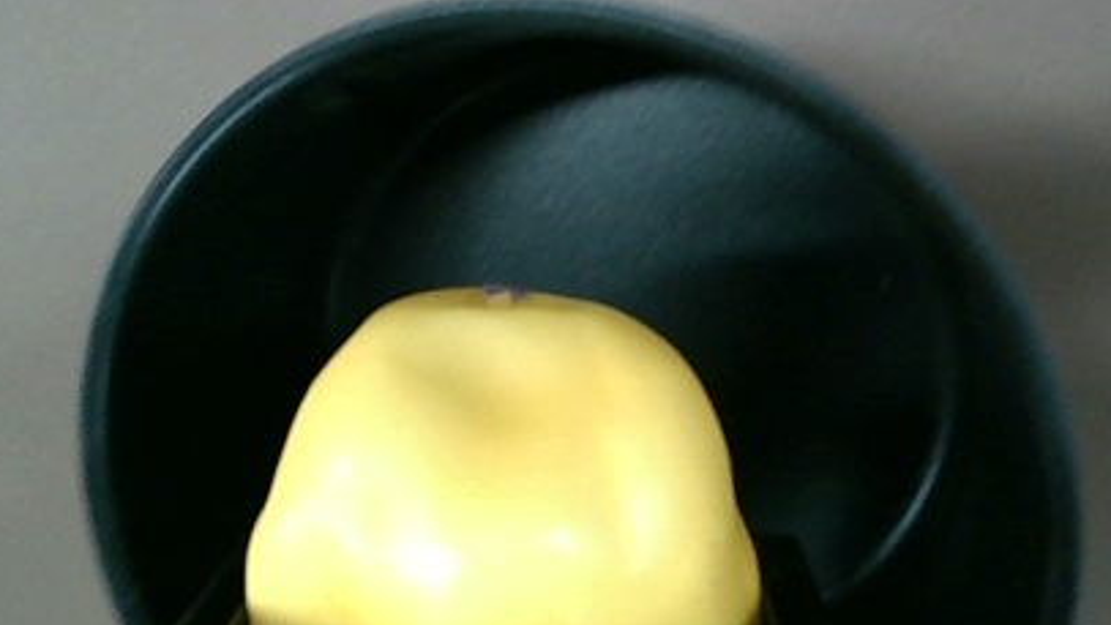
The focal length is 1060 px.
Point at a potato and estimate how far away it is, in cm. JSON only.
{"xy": [503, 593], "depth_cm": 12.5}
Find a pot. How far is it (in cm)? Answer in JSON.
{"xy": [812, 249], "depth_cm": 23.5}
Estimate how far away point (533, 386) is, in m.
0.139
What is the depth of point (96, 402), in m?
0.183
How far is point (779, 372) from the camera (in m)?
0.240
